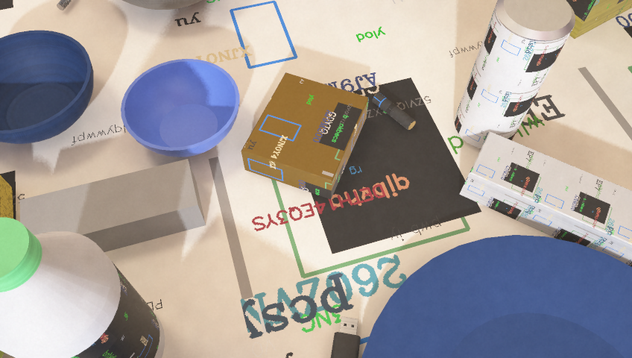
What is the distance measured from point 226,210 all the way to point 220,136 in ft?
0.195

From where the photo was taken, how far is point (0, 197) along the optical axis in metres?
0.408

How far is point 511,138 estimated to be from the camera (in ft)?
1.481

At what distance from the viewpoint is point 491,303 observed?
38.1 cm

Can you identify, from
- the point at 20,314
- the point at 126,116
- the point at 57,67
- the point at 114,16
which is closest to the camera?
the point at 20,314

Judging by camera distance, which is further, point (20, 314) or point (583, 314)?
point (583, 314)

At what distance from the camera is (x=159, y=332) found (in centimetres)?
36.2

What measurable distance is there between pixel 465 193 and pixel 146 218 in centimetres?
24.9

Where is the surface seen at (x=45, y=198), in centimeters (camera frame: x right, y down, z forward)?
(-20.1, 1.4, 39.4)

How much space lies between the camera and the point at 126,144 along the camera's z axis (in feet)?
1.513

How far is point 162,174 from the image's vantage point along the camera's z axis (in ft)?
1.329

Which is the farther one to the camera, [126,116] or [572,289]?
[126,116]

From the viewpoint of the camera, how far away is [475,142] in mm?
451

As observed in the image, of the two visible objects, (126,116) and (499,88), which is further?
(126,116)

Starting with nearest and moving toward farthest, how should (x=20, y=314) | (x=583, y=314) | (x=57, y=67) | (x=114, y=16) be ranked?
(x=20, y=314) → (x=583, y=314) → (x=57, y=67) → (x=114, y=16)

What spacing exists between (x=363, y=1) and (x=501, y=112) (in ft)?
0.724

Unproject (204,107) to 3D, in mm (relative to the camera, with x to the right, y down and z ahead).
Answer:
(-100, -64, 477)

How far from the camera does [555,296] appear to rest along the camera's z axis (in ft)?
1.256

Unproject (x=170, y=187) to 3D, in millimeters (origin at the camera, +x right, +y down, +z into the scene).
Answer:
(-110, 6, 399)

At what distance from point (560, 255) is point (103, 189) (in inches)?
13.50

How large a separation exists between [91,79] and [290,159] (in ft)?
0.605

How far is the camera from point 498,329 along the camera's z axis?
375 mm

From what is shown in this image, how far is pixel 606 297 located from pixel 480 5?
1.054 ft
